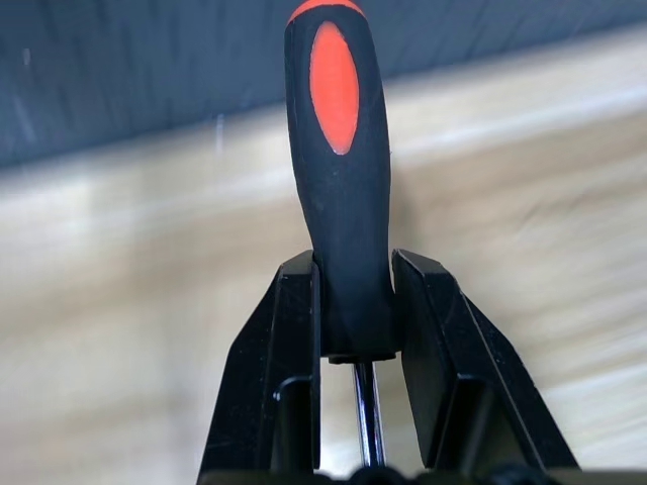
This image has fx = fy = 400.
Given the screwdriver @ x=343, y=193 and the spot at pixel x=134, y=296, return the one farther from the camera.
the spot at pixel x=134, y=296
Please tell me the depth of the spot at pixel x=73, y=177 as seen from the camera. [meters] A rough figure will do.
0.27 m
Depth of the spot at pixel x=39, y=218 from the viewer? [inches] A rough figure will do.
10 in
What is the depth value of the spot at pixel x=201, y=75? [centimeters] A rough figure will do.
24 cm
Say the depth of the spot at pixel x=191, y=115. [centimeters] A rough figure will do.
26 cm
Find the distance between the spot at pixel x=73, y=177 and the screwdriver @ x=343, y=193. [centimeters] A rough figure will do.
25 cm
